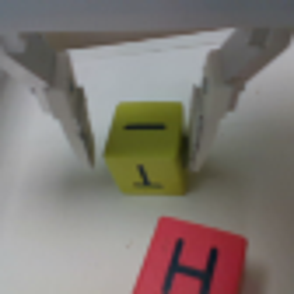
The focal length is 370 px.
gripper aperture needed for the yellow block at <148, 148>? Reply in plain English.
From the image, the width of the yellow block at <148, 148> is estimated at 37 mm.

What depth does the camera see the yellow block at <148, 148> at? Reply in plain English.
In camera coordinates, the yellow block at <148, 148> has a depth of 183 mm.

